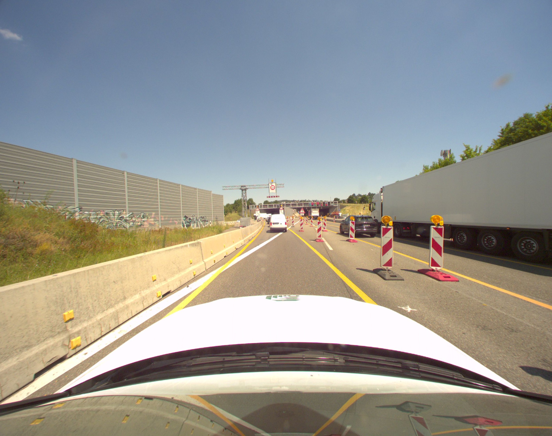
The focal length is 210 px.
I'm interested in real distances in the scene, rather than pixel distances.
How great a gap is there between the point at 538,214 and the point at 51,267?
14742 millimetres

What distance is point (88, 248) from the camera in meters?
7.11

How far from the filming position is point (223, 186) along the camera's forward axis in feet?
109

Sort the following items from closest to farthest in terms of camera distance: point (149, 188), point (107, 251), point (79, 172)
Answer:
point (107, 251) < point (79, 172) < point (149, 188)

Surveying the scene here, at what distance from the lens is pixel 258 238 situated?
1531 cm

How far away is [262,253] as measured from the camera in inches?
345

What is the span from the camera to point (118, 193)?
691 inches

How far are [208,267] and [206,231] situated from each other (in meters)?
14.4

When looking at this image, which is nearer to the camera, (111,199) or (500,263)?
(500,263)

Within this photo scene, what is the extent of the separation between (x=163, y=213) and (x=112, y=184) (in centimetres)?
633

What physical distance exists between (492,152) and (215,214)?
33.1m

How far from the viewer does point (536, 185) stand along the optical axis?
6551mm

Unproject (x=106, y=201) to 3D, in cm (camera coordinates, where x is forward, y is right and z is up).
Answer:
(1642, -1376, 120)

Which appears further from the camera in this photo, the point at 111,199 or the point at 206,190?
the point at 206,190

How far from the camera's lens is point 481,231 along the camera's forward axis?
857 centimetres

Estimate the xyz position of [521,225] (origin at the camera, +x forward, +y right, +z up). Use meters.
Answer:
(6.89, 8.05, -0.28)

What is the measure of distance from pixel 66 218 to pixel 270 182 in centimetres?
2615

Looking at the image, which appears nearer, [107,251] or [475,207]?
[107,251]

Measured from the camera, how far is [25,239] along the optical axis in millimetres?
6562

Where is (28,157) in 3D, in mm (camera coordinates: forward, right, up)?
(11841, -14437, 3358)

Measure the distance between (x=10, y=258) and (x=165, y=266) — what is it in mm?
5136

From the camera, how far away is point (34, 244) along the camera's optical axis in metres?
6.49

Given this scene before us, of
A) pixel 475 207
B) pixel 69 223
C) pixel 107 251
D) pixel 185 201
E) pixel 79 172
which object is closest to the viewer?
pixel 107 251
